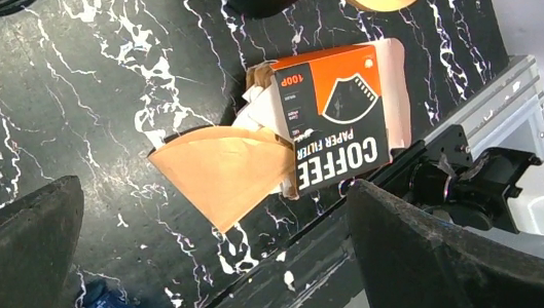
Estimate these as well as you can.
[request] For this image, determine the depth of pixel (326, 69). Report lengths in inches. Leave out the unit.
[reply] 17.9
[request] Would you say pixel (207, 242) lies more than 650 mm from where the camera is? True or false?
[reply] false
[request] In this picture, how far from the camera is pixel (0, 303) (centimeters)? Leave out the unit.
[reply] 9.0
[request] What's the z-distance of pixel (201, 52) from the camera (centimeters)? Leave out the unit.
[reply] 43.9
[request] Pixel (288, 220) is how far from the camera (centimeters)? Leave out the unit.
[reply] 52.2
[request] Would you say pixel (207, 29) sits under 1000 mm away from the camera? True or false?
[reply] true
